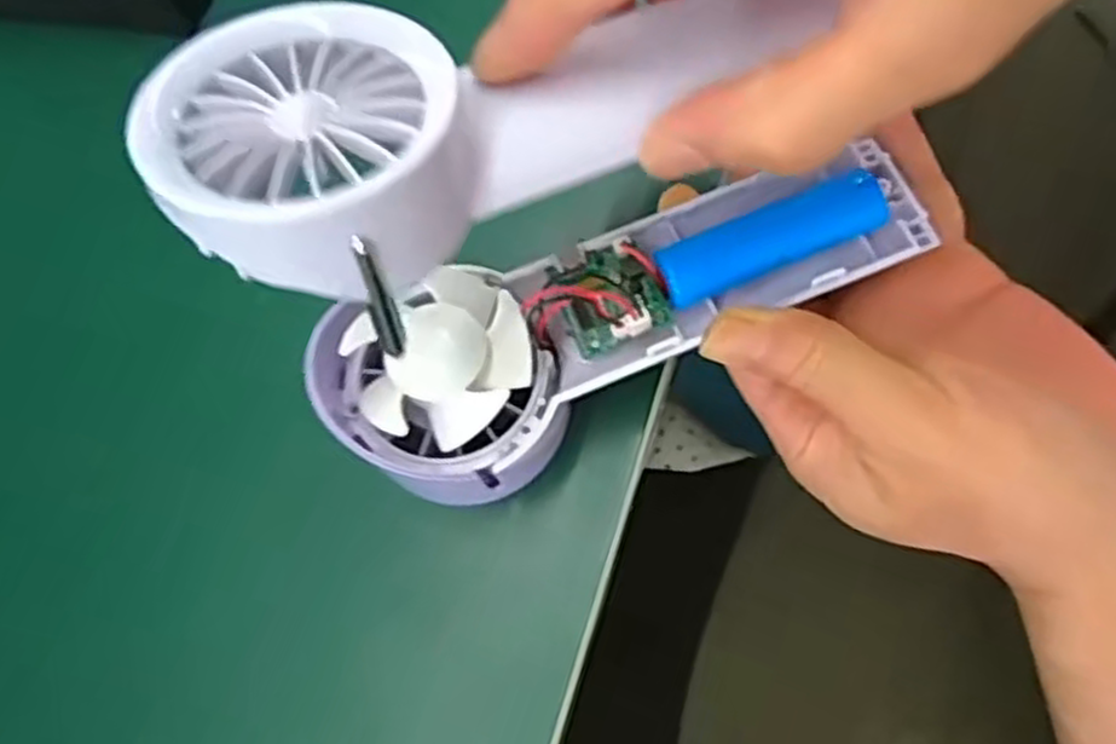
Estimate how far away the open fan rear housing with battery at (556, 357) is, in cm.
25.1
